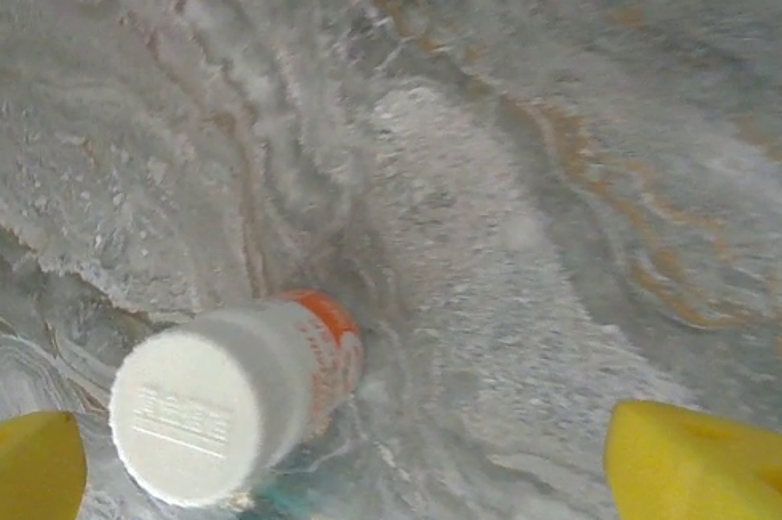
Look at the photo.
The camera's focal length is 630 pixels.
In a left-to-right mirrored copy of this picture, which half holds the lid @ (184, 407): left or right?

Right

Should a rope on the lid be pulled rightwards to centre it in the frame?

Yes

